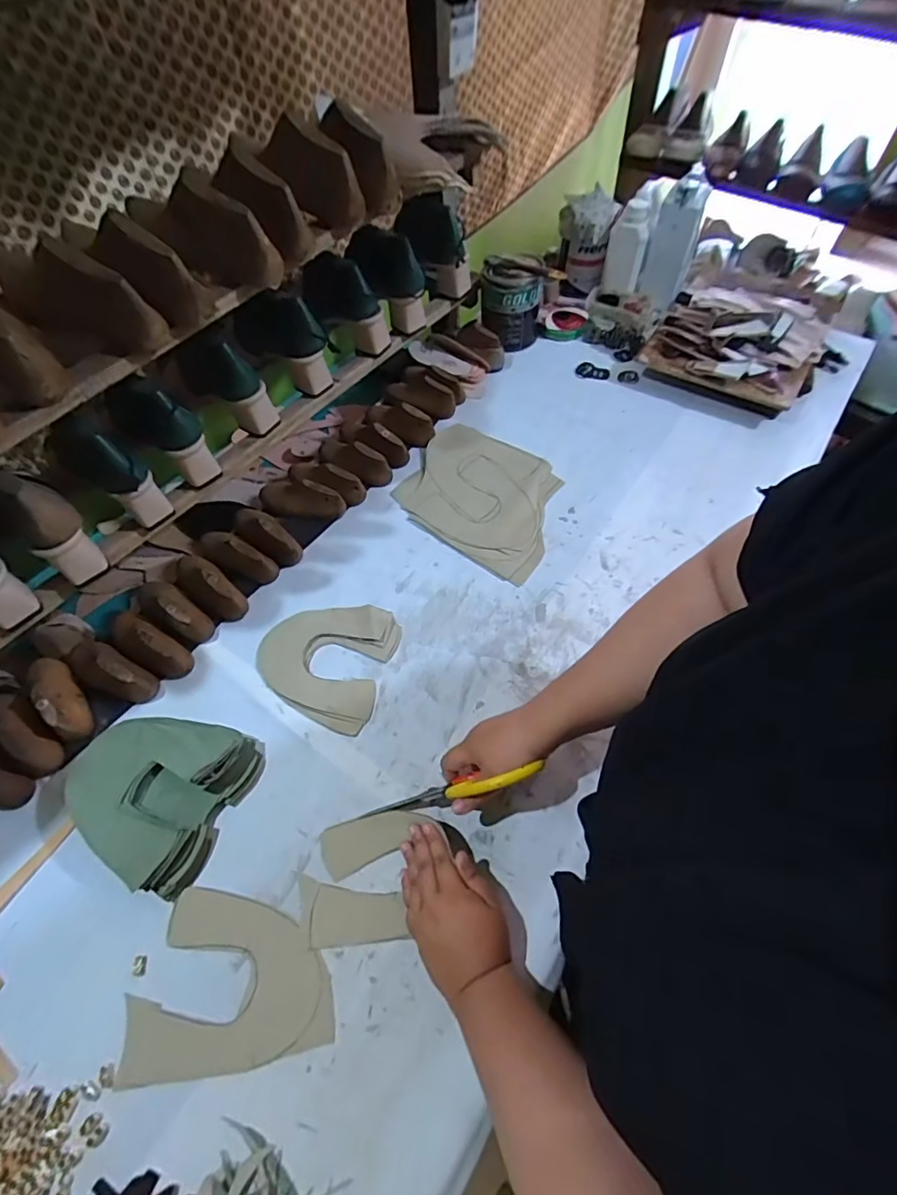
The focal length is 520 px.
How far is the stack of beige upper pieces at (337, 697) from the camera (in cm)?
67.8
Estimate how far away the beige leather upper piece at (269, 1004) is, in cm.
50.6
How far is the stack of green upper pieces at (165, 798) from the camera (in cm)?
58.3
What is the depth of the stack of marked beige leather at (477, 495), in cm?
80.6
